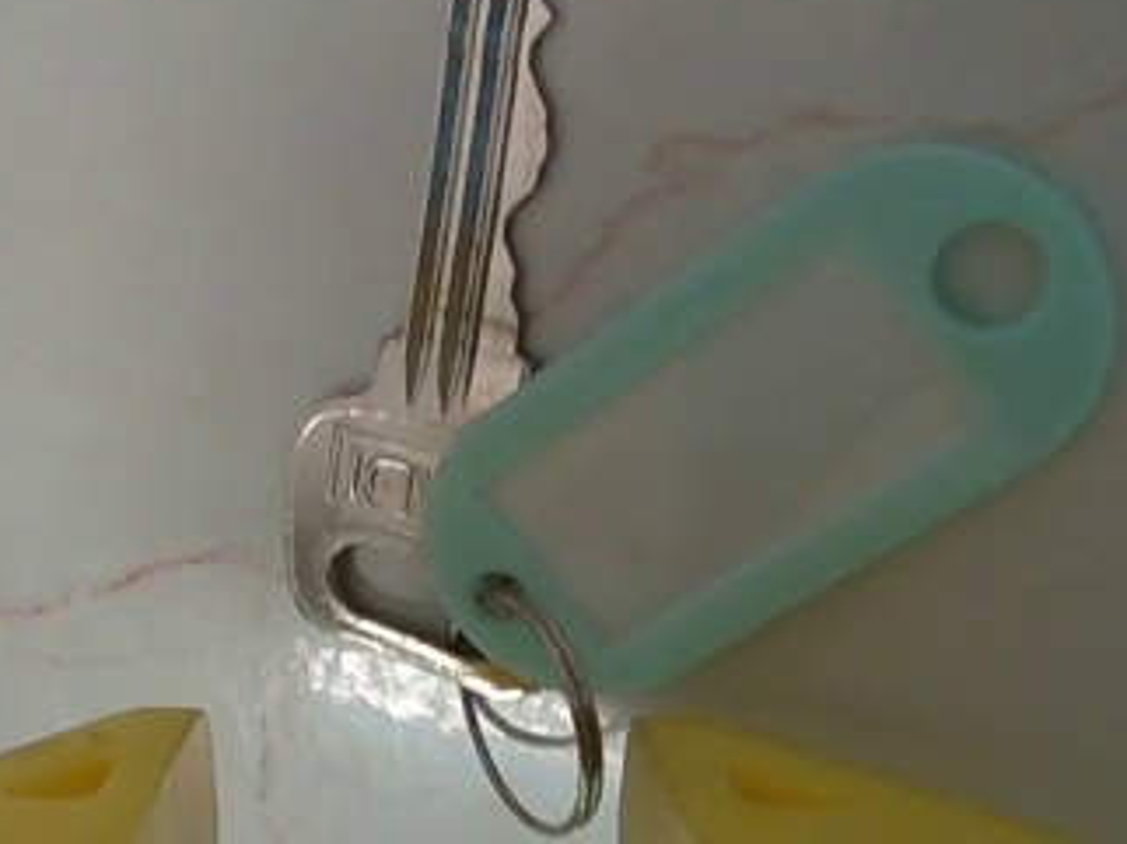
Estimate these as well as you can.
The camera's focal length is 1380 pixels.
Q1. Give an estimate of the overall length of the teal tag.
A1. 5.0 centimeters

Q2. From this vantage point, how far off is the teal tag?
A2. 8.7 centimeters

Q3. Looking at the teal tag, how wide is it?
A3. 2.2 centimeters

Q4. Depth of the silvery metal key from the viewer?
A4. 10.6 centimeters

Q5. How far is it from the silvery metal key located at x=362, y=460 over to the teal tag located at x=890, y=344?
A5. 4.0 centimeters

